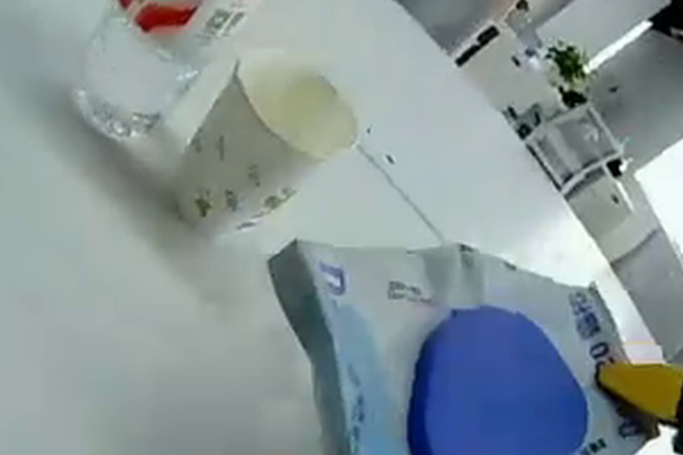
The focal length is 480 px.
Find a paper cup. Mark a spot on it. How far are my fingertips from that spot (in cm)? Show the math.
Where the fingertips would meet: at (338, 435), depth ≈ 12.4 cm
Paper cup: at (245, 152), depth ≈ 19.4 cm
Forward = object depth - fingertip depth = 19.4 - 12.4 = 7.0 cm
Right of the fingertips ≈ -4.0 cm
Down from the fingertips ≈ -9.0 cm
Distance = √(forward² + right² + down²) = √(7.0² + (-4.0)² + (-9.0)²) = 12.1 cm
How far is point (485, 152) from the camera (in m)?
0.691
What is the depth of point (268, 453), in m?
0.199
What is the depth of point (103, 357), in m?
0.169
